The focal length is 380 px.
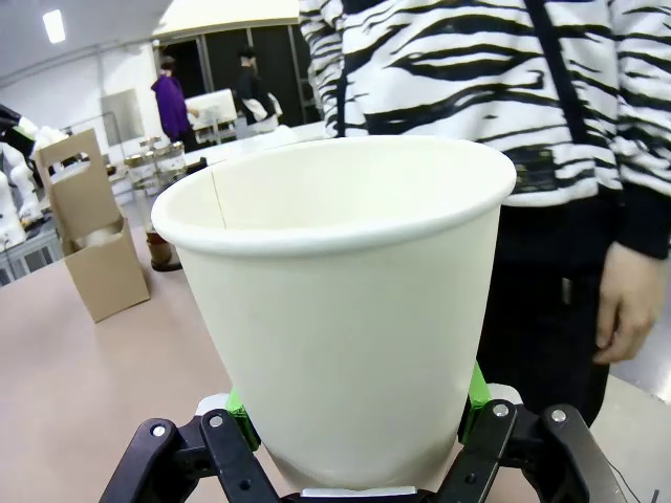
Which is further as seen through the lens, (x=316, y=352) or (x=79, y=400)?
(x=79, y=400)

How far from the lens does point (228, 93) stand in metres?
4.59

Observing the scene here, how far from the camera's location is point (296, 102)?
6.04m

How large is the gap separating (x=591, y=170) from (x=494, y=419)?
0.876 ft

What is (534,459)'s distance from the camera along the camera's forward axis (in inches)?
3.41

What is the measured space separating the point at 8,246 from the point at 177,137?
255.1 cm

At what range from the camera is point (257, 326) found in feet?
0.23

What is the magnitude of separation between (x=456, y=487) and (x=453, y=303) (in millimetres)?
42

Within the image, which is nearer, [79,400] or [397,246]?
[397,246]

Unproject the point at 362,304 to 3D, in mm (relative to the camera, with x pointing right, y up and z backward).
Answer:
(5, -7, -66)

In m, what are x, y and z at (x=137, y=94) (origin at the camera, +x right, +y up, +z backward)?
(-3.162, 2.662, -5.106)

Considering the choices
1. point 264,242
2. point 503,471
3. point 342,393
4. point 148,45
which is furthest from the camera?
point 148,45

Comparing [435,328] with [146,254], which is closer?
[435,328]

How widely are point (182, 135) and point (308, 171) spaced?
4140 mm

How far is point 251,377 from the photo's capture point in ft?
0.27

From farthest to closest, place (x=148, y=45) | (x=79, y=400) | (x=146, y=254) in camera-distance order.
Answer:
(x=148, y=45) → (x=146, y=254) → (x=79, y=400)

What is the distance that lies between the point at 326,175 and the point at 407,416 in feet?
0.28

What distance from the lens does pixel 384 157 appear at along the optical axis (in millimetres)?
128

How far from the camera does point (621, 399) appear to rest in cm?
108.6

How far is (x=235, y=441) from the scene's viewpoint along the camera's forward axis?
0.09m

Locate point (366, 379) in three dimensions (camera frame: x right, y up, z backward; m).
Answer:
(0.006, -0.025, -0.078)

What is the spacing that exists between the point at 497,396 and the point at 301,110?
6.51 metres

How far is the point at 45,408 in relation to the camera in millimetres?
265
